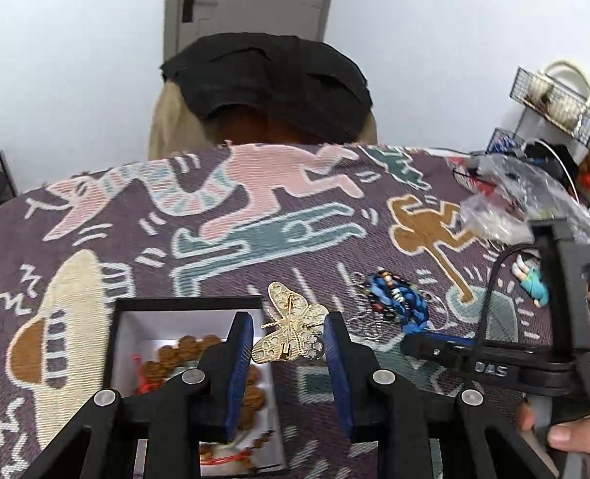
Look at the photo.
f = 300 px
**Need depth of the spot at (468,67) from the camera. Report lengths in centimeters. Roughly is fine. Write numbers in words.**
seventy-eight centimetres

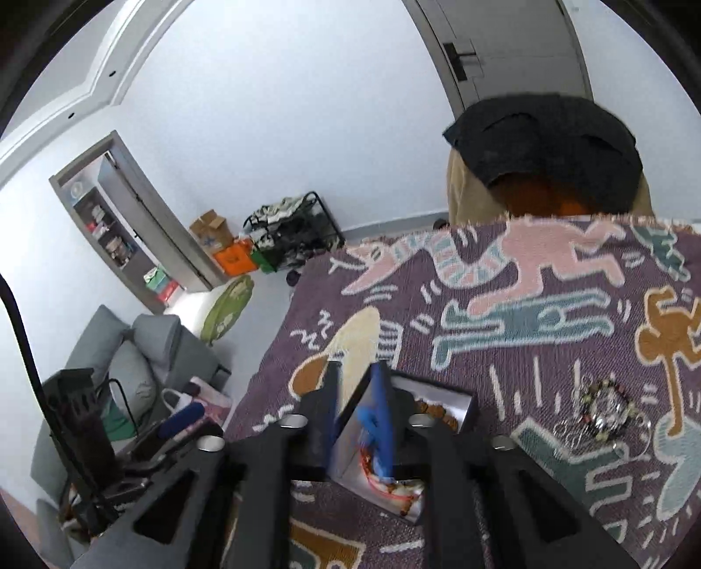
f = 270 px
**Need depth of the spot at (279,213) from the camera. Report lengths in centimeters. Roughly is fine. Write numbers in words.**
one hundred seventy-five centimetres

